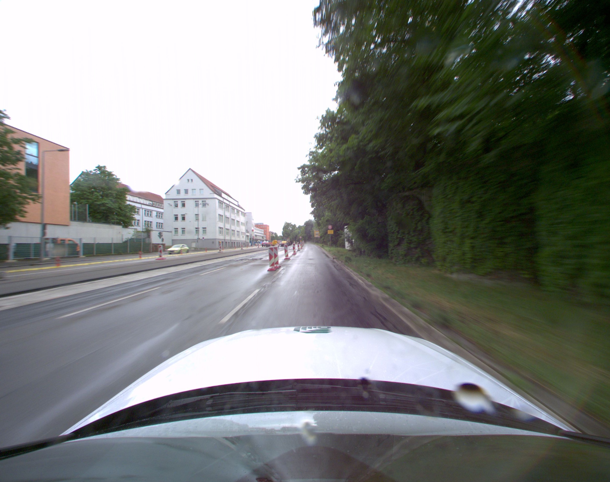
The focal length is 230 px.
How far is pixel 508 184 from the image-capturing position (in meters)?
6.78

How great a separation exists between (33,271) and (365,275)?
18.3 meters

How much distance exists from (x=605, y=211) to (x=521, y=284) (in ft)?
10.7

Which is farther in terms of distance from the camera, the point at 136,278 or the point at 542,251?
the point at 136,278

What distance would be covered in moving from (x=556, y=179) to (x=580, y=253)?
169 cm

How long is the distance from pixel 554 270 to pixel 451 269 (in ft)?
12.3

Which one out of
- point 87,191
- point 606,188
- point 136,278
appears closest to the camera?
point 606,188

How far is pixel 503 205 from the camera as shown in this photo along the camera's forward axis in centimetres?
685

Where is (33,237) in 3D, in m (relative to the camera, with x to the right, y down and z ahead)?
(-32.05, -0.29, 26.48)

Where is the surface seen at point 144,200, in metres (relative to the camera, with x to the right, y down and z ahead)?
(-57.45, -13.53, 79.58)

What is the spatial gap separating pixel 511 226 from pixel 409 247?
17.6 ft

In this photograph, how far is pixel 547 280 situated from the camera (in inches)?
203

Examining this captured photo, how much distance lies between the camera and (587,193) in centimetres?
418

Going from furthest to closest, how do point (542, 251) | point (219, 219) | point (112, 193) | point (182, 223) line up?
point (219, 219)
point (182, 223)
point (112, 193)
point (542, 251)

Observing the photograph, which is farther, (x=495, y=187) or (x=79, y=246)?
(x=79, y=246)

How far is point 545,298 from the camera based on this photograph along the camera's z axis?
5.46m

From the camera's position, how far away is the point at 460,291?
18.1ft

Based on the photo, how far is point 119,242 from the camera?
31.8 m

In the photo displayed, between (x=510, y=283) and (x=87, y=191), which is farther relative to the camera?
(x=87, y=191)

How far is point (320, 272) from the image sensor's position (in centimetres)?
1091

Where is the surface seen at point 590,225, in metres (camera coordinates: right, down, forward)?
(5.25, -0.26, 4.26)

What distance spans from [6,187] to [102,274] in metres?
20.8

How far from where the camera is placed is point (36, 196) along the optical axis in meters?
22.2
